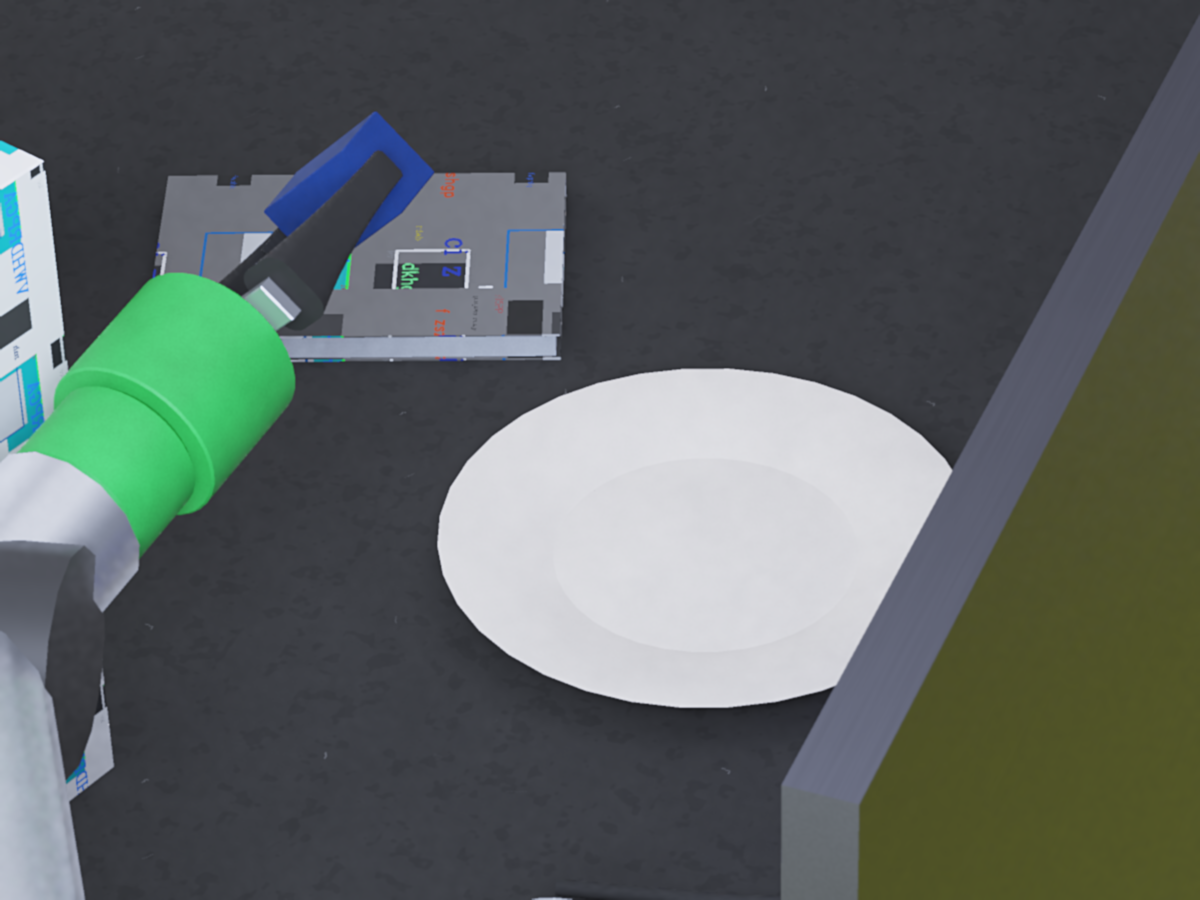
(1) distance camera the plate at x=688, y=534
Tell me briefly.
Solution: Close to 1.92 meters.
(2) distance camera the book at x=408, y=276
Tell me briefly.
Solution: Close to 2.05 meters.
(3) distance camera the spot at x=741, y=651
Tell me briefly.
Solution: Close to 1.86 meters.
